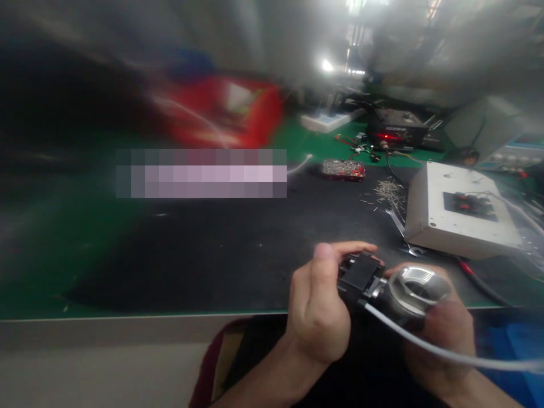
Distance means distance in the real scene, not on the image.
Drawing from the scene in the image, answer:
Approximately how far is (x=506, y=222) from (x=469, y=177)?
0.120 metres

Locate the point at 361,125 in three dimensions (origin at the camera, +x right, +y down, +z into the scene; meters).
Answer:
(0.262, -0.322, 0.486)

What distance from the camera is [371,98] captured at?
24.53 inches

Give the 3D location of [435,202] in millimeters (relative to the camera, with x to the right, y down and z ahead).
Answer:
(228, -2, 196)

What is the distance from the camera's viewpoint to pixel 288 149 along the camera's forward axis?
44.6 cm

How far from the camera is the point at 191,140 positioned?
1.455ft

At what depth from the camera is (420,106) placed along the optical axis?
55.4 centimetres

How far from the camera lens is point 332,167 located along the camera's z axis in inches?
14.12

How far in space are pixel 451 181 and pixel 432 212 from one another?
108mm

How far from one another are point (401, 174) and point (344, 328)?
39.0 centimetres

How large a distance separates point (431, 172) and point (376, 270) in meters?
0.253

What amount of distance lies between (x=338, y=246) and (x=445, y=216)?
0.527 ft

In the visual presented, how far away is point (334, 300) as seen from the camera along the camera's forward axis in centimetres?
12.4

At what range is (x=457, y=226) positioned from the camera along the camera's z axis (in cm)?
16.4

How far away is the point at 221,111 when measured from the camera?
1.536ft

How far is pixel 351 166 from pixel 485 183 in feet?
0.813

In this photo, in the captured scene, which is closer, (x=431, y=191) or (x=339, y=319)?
(x=339, y=319)

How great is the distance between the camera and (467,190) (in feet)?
0.658

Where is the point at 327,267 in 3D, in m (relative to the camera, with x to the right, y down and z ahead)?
(0.042, 0.066, 0.133)
